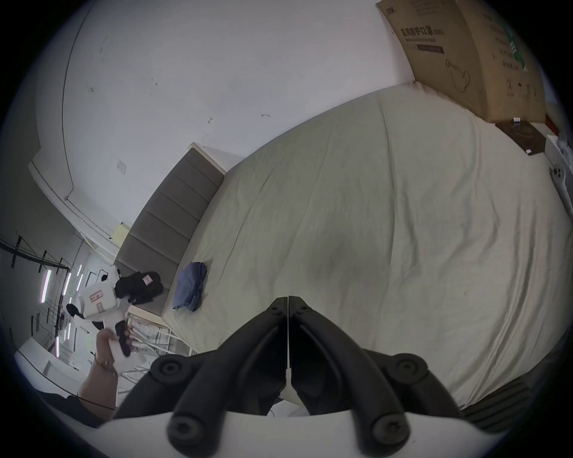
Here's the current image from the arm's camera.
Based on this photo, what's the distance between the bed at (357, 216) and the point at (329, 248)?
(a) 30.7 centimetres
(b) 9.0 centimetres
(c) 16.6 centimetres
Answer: (b) 9.0 centimetres
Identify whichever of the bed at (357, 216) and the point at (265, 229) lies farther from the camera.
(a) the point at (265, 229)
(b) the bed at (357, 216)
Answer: (a) the point at (265, 229)
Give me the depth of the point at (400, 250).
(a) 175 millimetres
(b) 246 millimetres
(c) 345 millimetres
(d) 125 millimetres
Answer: (b) 246 millimetres
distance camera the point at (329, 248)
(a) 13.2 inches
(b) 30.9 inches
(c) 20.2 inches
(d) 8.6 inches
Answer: (a) 13.2 inches
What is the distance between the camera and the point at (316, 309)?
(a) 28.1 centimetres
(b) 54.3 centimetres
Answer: (a) 28.1 centimetres
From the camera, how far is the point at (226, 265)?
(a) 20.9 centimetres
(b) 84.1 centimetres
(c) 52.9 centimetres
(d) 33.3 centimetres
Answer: (c) 52.9 centimetres
